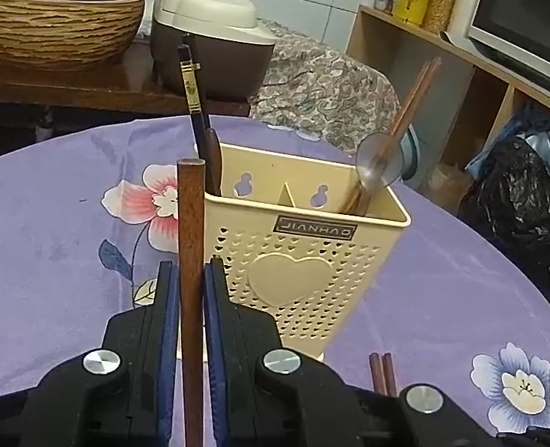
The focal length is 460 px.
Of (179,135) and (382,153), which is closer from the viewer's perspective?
(382,153)

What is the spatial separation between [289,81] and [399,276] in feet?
1.791

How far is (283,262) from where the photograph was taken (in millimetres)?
292

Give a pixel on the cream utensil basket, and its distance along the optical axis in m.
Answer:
(301, 254), 0.291 m

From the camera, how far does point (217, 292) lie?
0.105 m

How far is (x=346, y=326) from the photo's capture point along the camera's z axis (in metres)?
0.425

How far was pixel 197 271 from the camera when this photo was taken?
0.115 metres

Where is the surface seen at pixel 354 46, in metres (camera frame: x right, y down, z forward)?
(0.269, -0.552, 1.382)

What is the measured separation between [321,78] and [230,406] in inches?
34.76

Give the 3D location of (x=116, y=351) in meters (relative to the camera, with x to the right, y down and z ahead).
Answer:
(-0.031, 0.026, 0.086)

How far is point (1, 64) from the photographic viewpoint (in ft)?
2.317

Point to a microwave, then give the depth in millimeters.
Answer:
[539,18], 853 millimeters

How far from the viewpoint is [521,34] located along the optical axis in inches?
35.85

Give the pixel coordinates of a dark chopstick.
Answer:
[193,111]

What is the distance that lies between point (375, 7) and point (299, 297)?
126.7 centimetres

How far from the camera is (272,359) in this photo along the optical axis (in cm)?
8.3

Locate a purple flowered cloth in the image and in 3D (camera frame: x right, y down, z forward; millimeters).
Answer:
(10, 246), at (-236, 27, 366)

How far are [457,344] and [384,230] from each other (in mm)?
229

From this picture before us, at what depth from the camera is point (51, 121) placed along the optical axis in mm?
945

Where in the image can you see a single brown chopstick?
[190, 329]

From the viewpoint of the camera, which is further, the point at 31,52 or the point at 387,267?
the point at 31,52

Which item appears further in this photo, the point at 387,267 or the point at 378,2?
the point at 378,2
